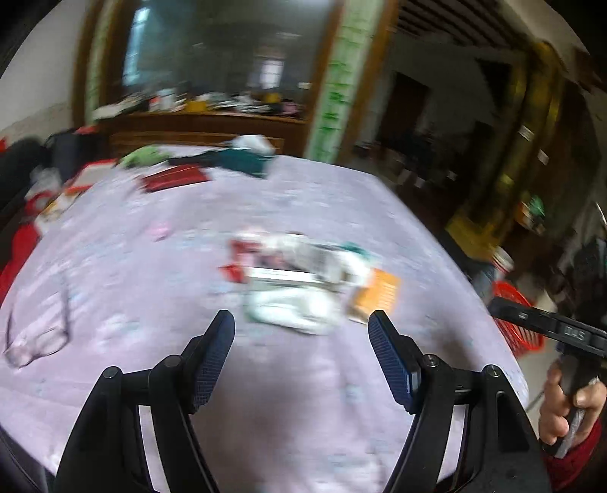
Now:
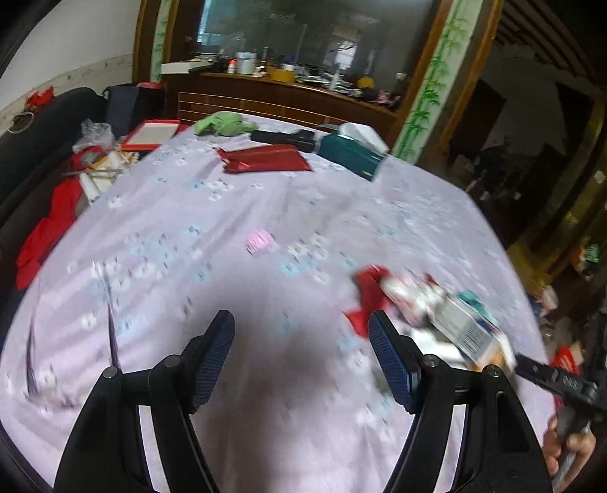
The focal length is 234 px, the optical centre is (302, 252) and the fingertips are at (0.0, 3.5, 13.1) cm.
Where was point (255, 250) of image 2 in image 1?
[156, 239]
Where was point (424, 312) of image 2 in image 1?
[275, 251]
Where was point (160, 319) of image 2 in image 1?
[95, 287]
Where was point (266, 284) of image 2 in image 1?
[162, 257]
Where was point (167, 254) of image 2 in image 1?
[100, 249]
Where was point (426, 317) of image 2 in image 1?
[279, 256]
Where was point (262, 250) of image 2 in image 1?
[161, 238]
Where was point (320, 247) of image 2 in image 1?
[209, 230]
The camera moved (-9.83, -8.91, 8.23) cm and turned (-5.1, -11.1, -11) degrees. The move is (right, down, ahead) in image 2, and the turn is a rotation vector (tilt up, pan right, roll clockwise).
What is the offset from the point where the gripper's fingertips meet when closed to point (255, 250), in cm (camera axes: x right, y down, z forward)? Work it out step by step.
In image 1: (156, 239)
Lens distortion: too large to triangulate
Depth by eye ≈ 27.8 cm
Right of the camera = (x - centre x) · depth / focal length = (255 - 302) · 27.8 / 234 = -5.6 cm
Down from the camera = (y - centre y) · depth / focal length = (250 - 252) · 27.8 / 234 = -0.2 cm
Offset = (right, down, depth) - fingertips = (-5.6, -0.2, 27.8) - (0.0, 3.5, 13.1) = (-5.6, -3.7, 14.7) cm
Would closing now pinch that exact spot? no
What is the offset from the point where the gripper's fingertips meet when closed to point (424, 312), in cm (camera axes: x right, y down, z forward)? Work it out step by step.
In image 1: (275, 251)
Lens distortion: too large to triangulate
Depth by eye ≈ 20.9 cm
Right of the camera ≈ 12.5 cm
Down from the camera ≈ 6.1 cm
Offset = (right, down, depth) - fingertips = (12.5, 6.1, 20.9) - (0.0, 3.5, 13.1) = (12.5, 2.6, 7.8) cm
Would closing now pinch that exact spot? no
